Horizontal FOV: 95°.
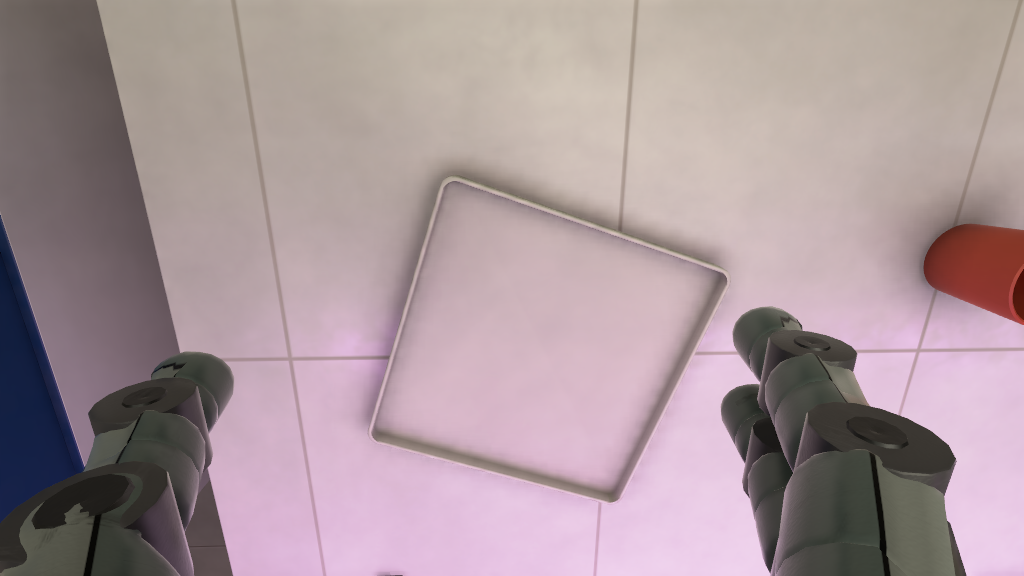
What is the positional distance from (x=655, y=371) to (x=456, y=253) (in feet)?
0.719

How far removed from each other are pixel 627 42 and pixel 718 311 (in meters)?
0.246

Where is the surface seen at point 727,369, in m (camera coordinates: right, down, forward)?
(0.209, 0.079, 0.453)

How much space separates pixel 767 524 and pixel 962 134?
48.0 centimetres

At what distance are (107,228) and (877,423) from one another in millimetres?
760

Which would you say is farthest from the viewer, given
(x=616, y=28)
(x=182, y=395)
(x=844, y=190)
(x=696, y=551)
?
(x=696, y=551)

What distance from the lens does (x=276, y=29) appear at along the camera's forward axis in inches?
13.85

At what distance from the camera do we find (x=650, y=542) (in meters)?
0.516

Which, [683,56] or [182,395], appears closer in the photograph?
[182,395]

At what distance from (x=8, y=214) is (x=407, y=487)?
480mm

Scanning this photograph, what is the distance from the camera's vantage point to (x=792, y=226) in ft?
1.349

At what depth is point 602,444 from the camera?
1.541 ft

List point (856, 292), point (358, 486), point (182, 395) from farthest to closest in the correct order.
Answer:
point (358, 486), point (856, 292), point (182, 395)

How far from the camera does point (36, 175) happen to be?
1.611ft

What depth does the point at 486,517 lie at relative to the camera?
49.8 cm

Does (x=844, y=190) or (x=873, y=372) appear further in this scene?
(x=873, y=372)

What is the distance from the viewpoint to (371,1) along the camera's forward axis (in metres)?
0.348

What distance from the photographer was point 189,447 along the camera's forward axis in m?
0.090

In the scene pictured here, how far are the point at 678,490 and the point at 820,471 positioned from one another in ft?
1.611

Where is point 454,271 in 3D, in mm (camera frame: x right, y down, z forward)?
(-50, -14, 410)

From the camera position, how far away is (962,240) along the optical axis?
1.296ft

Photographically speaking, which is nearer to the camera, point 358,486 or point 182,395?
point 182,395

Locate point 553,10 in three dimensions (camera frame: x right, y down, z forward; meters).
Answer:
(0.031, -0.210, 0.354)
